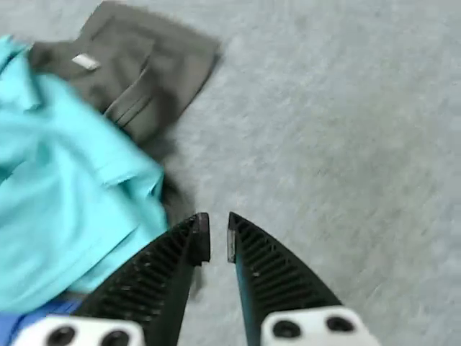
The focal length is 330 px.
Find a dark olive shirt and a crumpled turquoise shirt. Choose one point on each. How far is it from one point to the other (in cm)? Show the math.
Dark olive shirt: at (137, 65), depth ~ 30.2 cm
Crumpled turquoise shirt: at (65, 195), depth ~ 25.9 cm
Difference across the image ~ 12.5 cm
Depth difference = 30.2 - 25.9 = 4.3 cm
Total distance = sqrt(difference across the image**2 + depth difference**2) = sqrt(12.5**2 + 4.3**2) = 13.2 cm
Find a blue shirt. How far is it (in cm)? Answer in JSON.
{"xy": [29, 317], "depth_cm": 25.0}
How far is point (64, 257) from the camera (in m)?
0.250
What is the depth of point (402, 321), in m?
0.291
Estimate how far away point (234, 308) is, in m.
0.285
